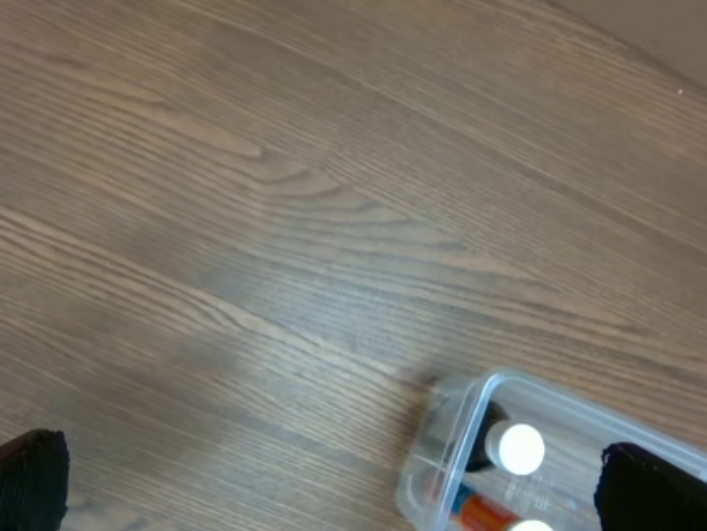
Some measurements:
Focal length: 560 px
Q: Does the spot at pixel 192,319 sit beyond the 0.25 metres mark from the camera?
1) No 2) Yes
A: 2) Yes
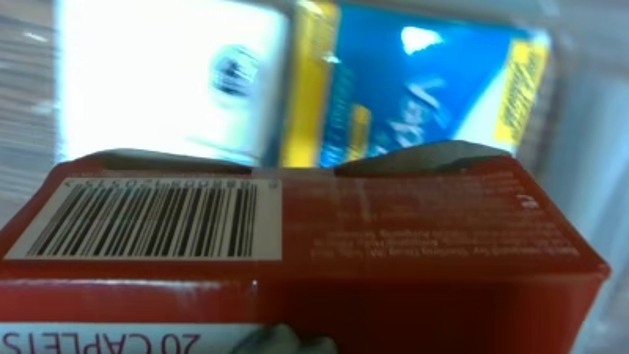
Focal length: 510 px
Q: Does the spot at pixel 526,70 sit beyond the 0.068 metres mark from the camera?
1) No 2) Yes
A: 2) Yes
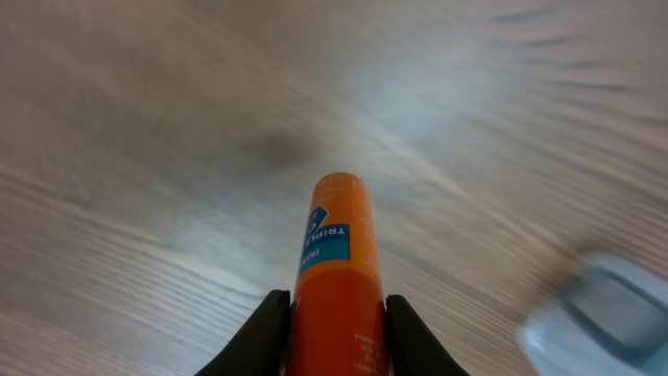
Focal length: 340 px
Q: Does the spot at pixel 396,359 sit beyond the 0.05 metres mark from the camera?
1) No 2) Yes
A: 2) Yes
